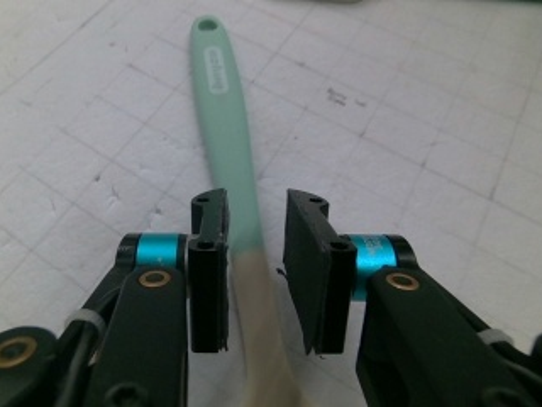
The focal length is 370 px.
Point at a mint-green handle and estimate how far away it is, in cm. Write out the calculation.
Location: (215, 77)
Edges: (204, 137), (248, 130)
Size in the image = √((248 - 204)² + (137 - 130)²) = 45 px
Real size ≈ 1.6 cm
Depth = focal length × real size / size in the image = 370 × 1.6 / 45 = 13.2 cm
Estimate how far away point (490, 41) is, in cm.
15.7
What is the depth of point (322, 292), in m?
0.071
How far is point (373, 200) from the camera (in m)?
0.124
